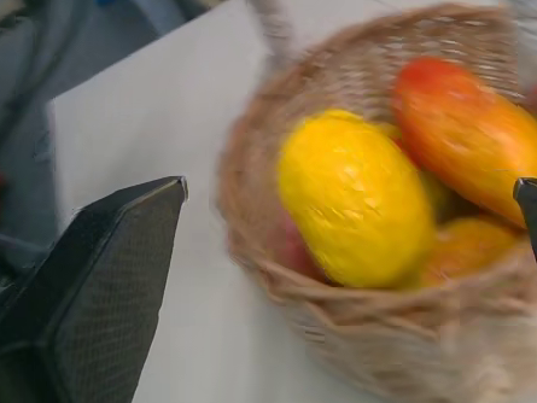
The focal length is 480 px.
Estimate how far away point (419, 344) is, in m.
0.158
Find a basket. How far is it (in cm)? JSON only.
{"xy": [371, 332], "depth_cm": 15.5}
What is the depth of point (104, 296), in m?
0.064
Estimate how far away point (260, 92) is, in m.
0.258
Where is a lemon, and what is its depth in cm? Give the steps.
Pixel: (352, 194)
Endpoints: (309, 118), (403, 278)
Size in pixels = sqrt((403 - 309)^2 + (278 - 118)^2) = 186 px
True size ≈ 8.0 cm
Depth = focal length * true size / size in pixels = 480 * 8.0 / 186 = 20.6 cm
